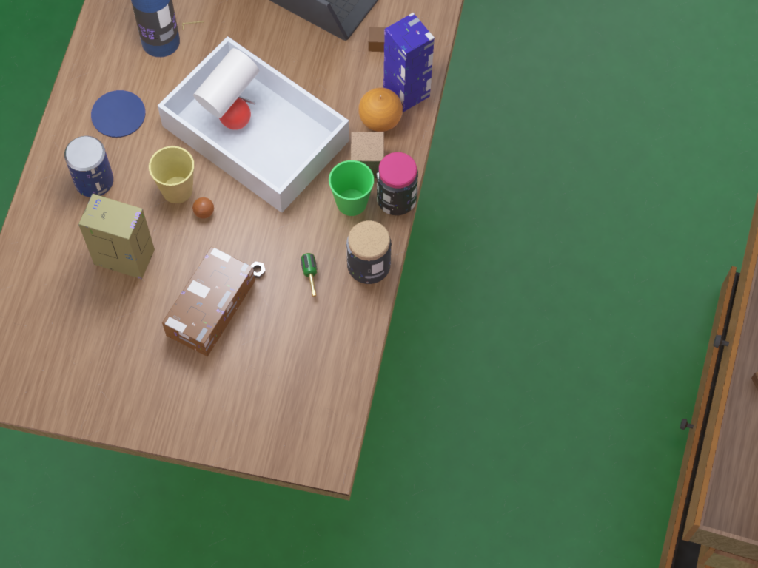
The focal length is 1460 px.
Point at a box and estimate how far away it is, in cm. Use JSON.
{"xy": [209, 301], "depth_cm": 258.5}
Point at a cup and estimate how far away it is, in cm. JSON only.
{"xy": [173, 173], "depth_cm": 274.5}
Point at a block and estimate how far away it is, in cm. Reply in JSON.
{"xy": [376, 39], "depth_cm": 285.4}
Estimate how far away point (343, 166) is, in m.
2.685
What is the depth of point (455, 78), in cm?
383.5
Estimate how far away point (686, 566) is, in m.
3.284
